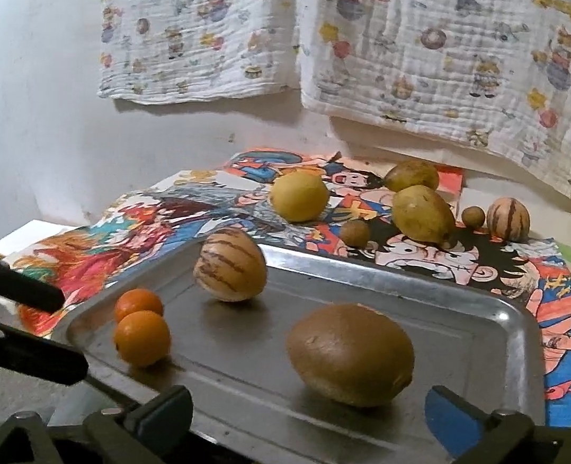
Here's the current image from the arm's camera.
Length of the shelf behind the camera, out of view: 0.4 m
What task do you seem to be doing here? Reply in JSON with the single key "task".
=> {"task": "picking up or sorting round, fruit-like objects on and around a tray"}
distance from camera to the spot near x=300, y=196? Give it in millimetres. A rough figure will do.
=> 410 millimetres
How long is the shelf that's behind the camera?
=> The shelf behind the camera is 0.4 m long.
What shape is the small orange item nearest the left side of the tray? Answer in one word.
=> Round
Let me check the distance from the metal tray near x=463, y=342 to the spot at pixel x=275, y=30. Give it in millimetres. A rough figure will do.
=> 543 millimetres
Give me the depth of the spot at pixel x=259, y=416. Give it in millimetres. A rough figure will do.
=> 192 millimetres
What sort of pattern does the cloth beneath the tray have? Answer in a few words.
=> colourful, busy printed pattern
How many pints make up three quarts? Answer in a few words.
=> six pints
